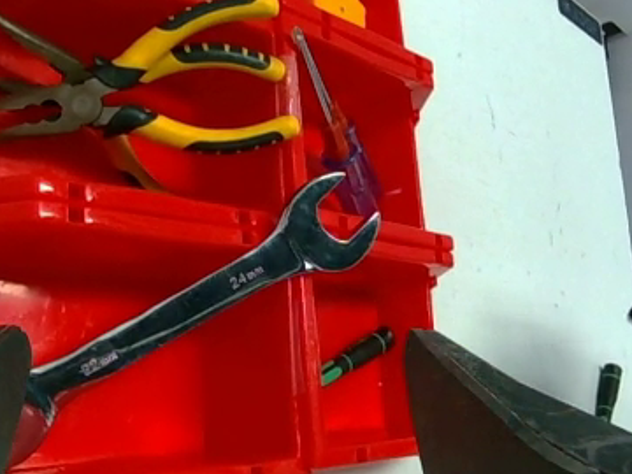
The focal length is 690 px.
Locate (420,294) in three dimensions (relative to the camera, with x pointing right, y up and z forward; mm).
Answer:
(71, -40, 483)

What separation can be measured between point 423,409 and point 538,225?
59.9 cm

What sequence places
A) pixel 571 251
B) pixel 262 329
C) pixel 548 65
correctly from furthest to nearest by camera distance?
pixel 548 65
pixel 571 251
pixel 262 329

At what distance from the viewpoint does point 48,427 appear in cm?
29.5

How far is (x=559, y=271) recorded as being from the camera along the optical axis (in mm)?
713

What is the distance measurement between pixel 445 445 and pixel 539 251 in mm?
604

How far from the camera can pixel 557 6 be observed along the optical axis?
853 millimetres

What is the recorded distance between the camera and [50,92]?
12.53 inches

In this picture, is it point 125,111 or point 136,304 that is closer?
point 125,111

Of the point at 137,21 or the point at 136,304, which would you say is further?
the point at 136,304

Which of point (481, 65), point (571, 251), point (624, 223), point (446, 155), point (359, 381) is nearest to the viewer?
point (359, 381)

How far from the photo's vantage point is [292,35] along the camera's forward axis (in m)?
0.369

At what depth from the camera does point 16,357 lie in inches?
5.41

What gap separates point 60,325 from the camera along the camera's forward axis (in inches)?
13.11

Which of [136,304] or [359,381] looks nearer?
[136,304]

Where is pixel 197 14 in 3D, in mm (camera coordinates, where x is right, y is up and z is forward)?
(-56, 105, 325)

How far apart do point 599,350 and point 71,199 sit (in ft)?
2.042

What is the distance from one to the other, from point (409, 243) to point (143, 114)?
0.175 meters

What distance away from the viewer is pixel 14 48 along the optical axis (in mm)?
343

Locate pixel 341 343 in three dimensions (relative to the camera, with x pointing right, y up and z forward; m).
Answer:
(0.016, -0.072, 0.468)

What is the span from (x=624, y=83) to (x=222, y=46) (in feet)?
2.566

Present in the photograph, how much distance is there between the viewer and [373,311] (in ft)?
1.623

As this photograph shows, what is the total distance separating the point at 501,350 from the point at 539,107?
0.288 m
